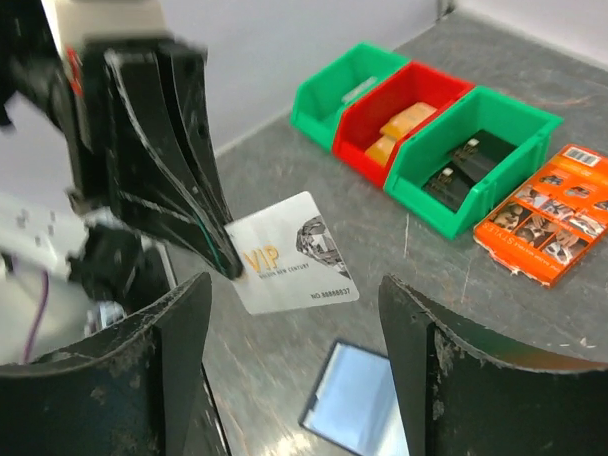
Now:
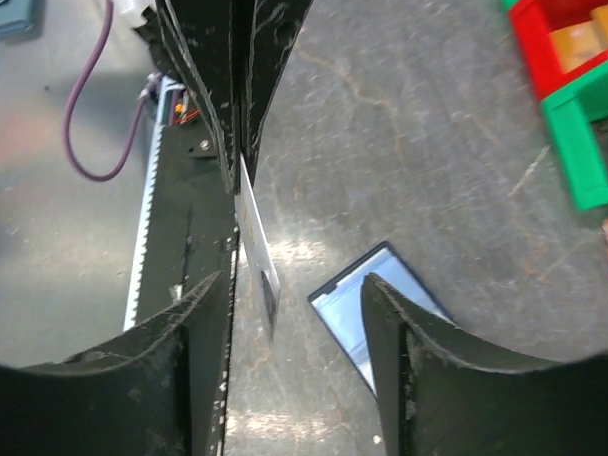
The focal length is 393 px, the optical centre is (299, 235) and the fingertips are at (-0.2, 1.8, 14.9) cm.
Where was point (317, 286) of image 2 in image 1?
[301, 407]
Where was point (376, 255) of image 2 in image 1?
[334, 353]
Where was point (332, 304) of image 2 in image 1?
[321, 413]
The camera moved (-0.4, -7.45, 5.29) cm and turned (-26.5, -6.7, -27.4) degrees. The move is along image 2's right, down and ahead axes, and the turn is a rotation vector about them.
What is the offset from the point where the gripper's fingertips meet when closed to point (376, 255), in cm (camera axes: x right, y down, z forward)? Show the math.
Same point in image 1: (334, 353)
Lens distortion: small
Without the rotation = (334, 353) rotated by (26.5, 6.7, 27.4) degrees = (363, 188)
Shift in y = 188 - 255 = -67 px
Pixels from centre = 188 - 235 = -47 px
Depth = (focal length * move down - pixels from centre * move ahead) / shift = (393 * (-7.45) - (-47) * 5.29) / (-67) = (-2927.85 - (-248.63)) / (-67) = -2679.22 / (-67) = 40.0 cm
Right of the camera = (x - centre x) * depth / focal length = (376 - 299) * 40.0 / 393 = 7.8 cm
Down from the camera = (y - centre y) * depth / focal length = (255 - 235) * 40.0 / 393 = 2.0 cm
From the fingertips = (right, down, depth) - fingertips = (7.8, 2.0, 40.0) - (-0.2, 1.8, 14.9) = (8.0, 0.2, 25.1) cm
Between the fingers? no
